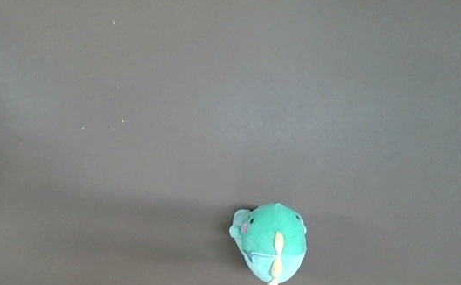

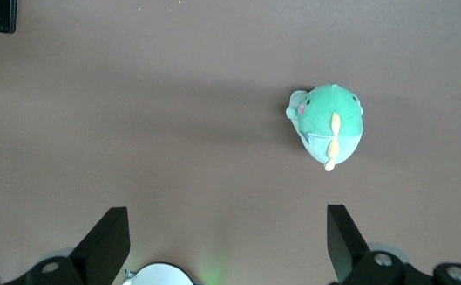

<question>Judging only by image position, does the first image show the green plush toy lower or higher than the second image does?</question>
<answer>Lower.</answer>
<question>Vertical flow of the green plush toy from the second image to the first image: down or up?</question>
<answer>Down.</answer>
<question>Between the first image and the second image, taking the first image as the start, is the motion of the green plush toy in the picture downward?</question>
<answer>No.</answer>
